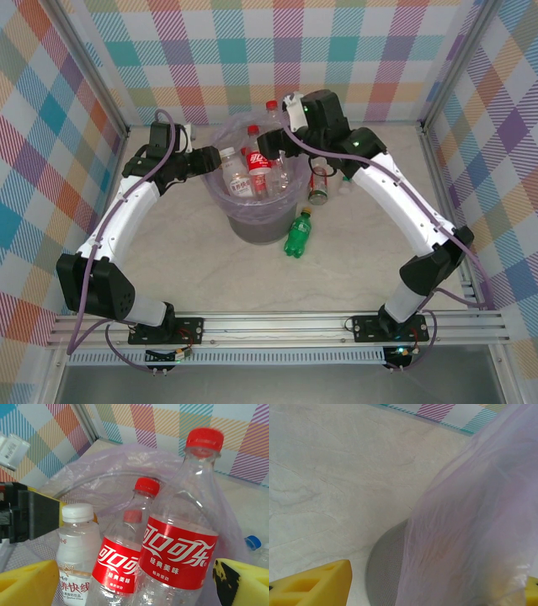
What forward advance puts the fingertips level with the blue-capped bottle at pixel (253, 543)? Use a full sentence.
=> Looking down the gripper's axis, the fingertips are behind the blue-capped bottle at pixel (253, 543) by 22.6 cm.
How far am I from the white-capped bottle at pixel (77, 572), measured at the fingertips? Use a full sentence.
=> Measured at the fingertips, my distance to the white-capped bottle at pixel (77, 572) is 13.9 cm.
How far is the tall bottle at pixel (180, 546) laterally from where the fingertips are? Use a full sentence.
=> Centering the tool tip on the tall bottle at pixel (180, 546) calls for a sideways translation of 3.6 cm to the right.
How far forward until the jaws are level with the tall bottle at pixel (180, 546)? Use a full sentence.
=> Moving straight along its axis, the tool tip reaches the level of the tall bottle at pixel (180, 546) after 3.3 cm.
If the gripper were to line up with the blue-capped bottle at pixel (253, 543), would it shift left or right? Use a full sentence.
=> To center on the blue-capped bottle at pixel (253, 543), the arm must translate right.
